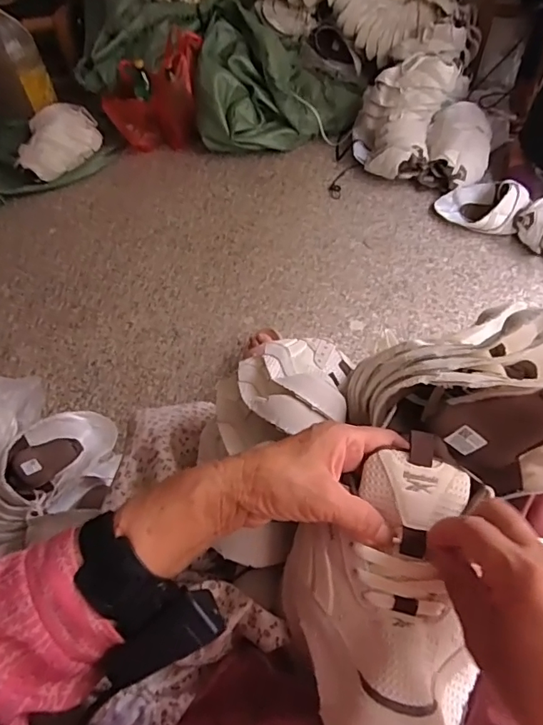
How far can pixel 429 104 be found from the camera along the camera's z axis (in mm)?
1345

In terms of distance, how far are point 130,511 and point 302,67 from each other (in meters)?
1.676

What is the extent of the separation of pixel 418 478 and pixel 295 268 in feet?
3.148

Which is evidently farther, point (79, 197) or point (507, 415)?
point (79, 197)

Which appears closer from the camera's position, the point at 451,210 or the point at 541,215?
the point at 541,215

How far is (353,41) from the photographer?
158.7 cm

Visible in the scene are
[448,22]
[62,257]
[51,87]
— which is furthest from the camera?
[51,87]

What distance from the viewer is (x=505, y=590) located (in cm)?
23.6

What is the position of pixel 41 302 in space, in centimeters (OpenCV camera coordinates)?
(-56.0, -14.7, 117.1)

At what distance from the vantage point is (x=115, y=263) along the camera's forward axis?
4.110 ft

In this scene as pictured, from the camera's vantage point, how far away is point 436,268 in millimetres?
1195

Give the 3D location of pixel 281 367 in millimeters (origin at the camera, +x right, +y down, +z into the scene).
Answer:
(10, 5, 479)

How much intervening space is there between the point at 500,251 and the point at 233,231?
69.7 cm

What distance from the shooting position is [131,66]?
4.933ft

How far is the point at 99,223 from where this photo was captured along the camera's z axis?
1369mm

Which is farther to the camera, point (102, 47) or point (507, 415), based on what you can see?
point (102, 47)

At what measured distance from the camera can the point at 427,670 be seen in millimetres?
298

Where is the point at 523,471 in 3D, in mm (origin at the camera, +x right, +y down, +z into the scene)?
(220, 95, 418)

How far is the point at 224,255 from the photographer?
1.264 m

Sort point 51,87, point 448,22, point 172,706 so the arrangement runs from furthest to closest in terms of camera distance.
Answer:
point 51,87 > point 448,22 > point 172,706

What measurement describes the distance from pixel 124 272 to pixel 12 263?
30.3 centimetres

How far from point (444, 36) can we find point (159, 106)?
35.05 inches

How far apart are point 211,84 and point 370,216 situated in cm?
63.3
